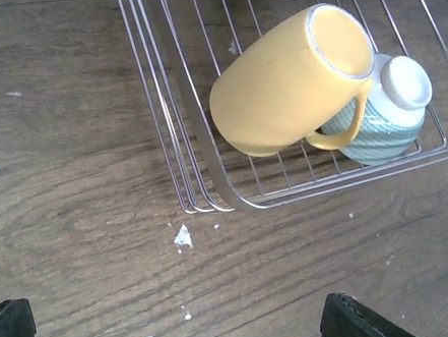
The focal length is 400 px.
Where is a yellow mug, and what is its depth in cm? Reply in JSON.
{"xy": [308, 66], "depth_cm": 24.0}
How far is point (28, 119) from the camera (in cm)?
29.4
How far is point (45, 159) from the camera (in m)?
0.289
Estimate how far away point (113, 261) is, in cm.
28.6
